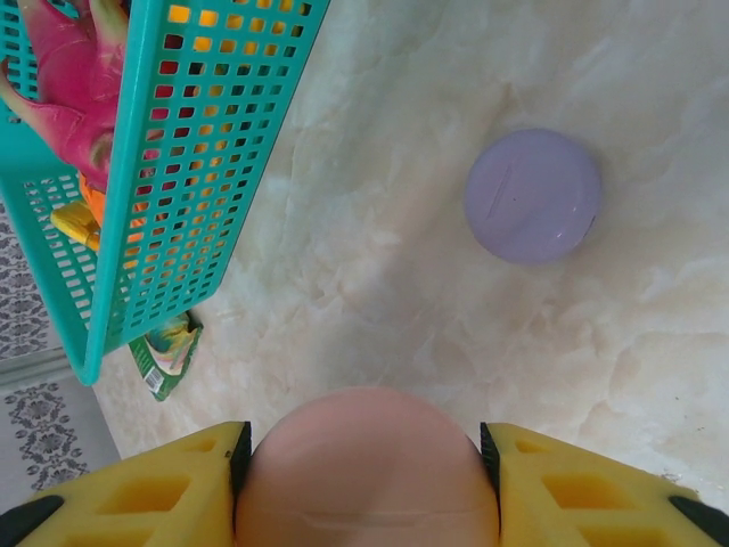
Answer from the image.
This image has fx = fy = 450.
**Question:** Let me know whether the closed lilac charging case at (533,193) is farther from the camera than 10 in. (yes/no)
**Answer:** no

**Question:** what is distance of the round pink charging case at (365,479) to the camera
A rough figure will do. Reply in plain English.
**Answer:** Looking through the camera, the round pink charging case at (365,479) is about 3 in away.

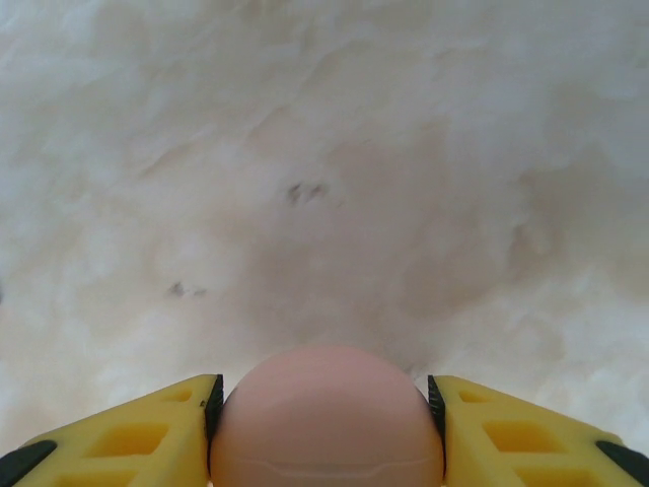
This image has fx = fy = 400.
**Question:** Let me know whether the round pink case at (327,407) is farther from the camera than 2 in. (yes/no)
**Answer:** yes

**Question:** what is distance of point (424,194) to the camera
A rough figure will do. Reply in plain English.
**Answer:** Looking through the camera, point (424,194) is about 5 in away.

